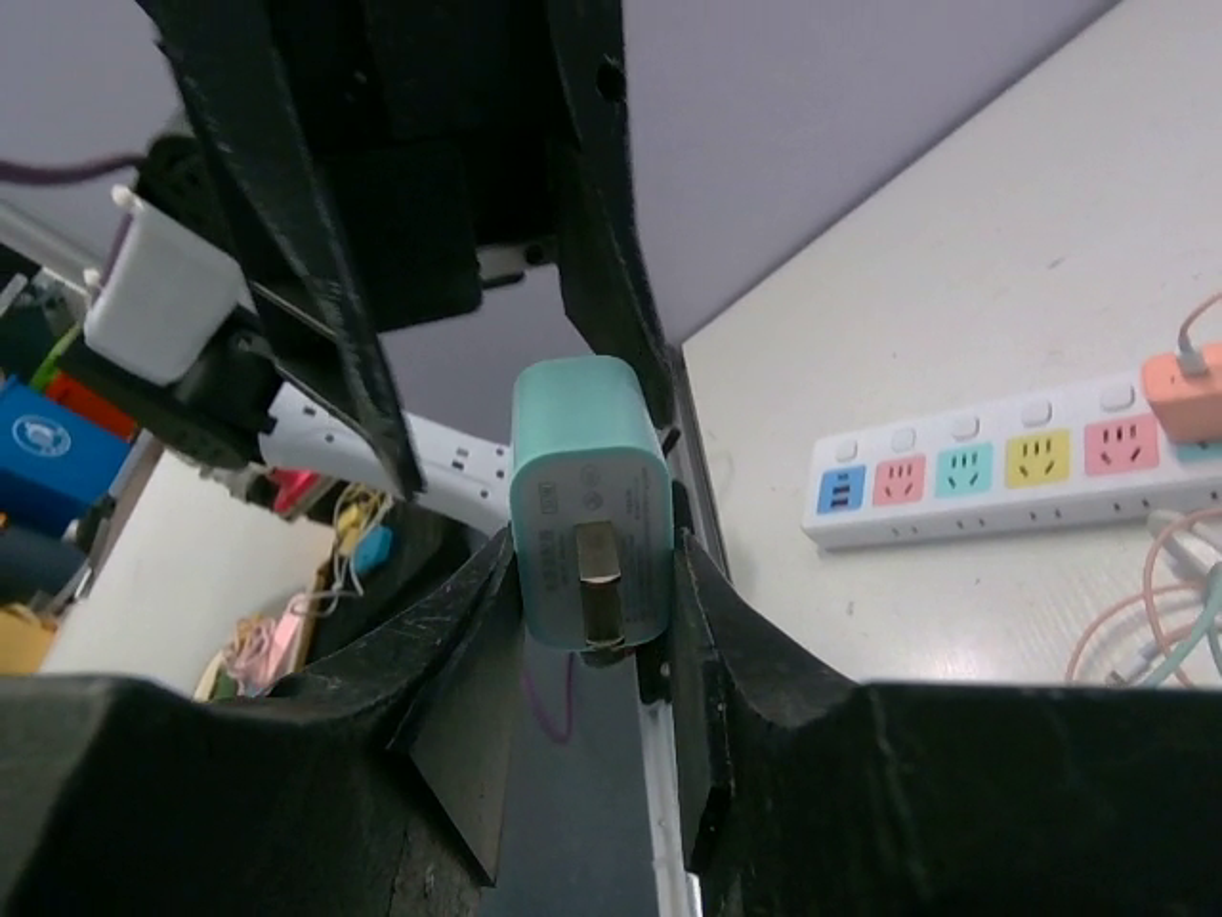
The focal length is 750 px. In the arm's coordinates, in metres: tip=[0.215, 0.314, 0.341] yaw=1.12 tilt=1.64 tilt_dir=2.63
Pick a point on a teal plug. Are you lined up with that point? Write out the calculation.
Teal plug: pixel (589, 478)
Spot straight below the gripper: (1136, 903)
Gap right in the picture ~ 0.020 m, ignoring height (the point only appears left of the landing spot because of the viewpoint)
Gap up in the picture ~ -0.008 m, ignoring height (the point only appears above the landing spot because of the viewpoint)
Picture right, in the arm's axes = (cos(yaw), sin(yaw)) = (cos(1.12), sin(1.12)) = (0.436, 0.900)
Picture up, in the arm's axes = (-sin(yaw), cos(yaw)) = (-0.900, 0.436)
Move = gap right * picture right + gap up * picture up = 0.020 * (0.436, 0.900) + (-0.008) * (-0.900, 0.436) = (0.016, 0.015) m
Target = tip + move = (0.215, 0.314) + (0.016, 0.015) = (0.231, 0.329) m
Distance to move = sqrt(0.016**2 + 0.015**2) = 0.022 m
Lined up (within 0.02 m)? 0.022 >= 0.02, so no
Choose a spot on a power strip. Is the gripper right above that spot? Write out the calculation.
Power strip: pixel (1012, 469)
Spot straight below the gripper: (1136, 903)
Gap right in the picture ~ 0.037 m, ignoring height (the point only appears left of the landing spot because of the viewpoint)
Gap up in the picture ~ 0.208 m
Picture right, in the arm's axes = (cos(yaw), sin(yaw)) = (cos(1.12), sin(1.12)) = (0.436, 0.900)
Picture up, in the arm's axes = (-sin(yaw), cos(yaw)) = (-0.900, 0.436)
Move = gap right * picture right + gap up * picture up = 0.037 * (0.436, 0.900) + 0.208 * (-0.900, 0.436) = (-0.171, 0.124) m
Target = tip + move = (0.215, 0.314) + (-0.171, 0.124) = (0.044, 0.438) m
Distance to move = sqrt((-0.171)**2 + 0.124**2) = 0.211 m
Lined up (within 0.02 m)? 0.211 >= 0.02, so no
